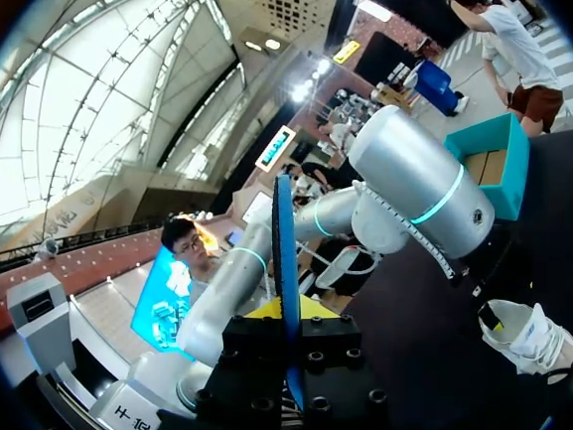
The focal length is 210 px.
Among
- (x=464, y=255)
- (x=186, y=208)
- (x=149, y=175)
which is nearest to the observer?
(x=464, y=255)

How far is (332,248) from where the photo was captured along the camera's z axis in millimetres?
1551

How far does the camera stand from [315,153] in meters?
7.108

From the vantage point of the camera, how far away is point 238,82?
5.771 m

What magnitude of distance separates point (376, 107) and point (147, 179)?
5894mm

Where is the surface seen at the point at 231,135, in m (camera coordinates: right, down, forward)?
(-1.911, -2.769, 6.758)

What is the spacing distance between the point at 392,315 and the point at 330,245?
0.995 metres

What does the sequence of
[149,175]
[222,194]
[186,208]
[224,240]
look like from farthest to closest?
[222,194], [186,208], [224,240], [149,175]

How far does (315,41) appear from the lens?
15.762ft

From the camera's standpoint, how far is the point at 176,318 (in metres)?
1.293

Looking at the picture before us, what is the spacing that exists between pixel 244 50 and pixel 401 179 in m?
7.362

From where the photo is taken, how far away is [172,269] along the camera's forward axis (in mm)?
1279

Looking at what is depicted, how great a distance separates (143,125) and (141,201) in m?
2.074

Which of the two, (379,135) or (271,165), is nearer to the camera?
(379,135)

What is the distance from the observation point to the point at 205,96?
203.40 inches

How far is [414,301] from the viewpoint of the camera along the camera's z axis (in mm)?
545

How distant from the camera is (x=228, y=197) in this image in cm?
788.9

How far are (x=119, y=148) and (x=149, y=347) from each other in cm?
427.7

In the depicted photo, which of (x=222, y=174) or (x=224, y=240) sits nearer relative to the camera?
(x=224, y=240)

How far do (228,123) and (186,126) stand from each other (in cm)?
177.0

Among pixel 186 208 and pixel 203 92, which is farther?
pixel 186 208

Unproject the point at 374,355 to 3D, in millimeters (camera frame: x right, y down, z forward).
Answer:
(289, 462, 532)

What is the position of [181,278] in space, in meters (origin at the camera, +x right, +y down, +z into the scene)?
(-0.742, 0.441, 1.289)
